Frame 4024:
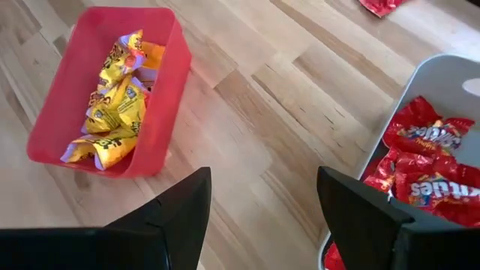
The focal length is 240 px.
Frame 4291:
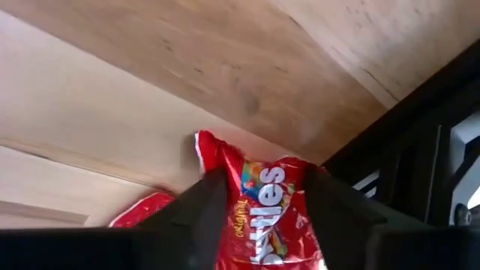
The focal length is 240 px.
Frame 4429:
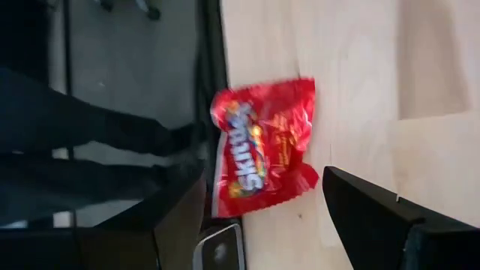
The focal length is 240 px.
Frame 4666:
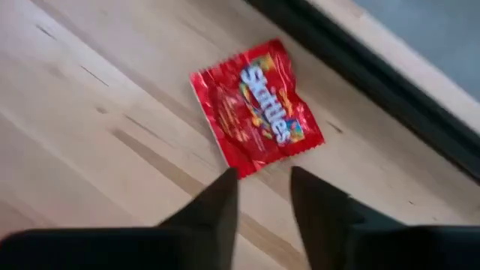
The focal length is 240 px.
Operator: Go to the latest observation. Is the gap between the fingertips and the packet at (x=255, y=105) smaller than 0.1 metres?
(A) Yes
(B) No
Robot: (A) Yes
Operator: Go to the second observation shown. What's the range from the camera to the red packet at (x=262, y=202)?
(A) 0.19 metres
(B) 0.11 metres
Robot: (B) 0.11 metres
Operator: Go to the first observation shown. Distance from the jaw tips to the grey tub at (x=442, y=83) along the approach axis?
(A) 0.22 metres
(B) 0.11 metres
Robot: (B) 0.11 metres
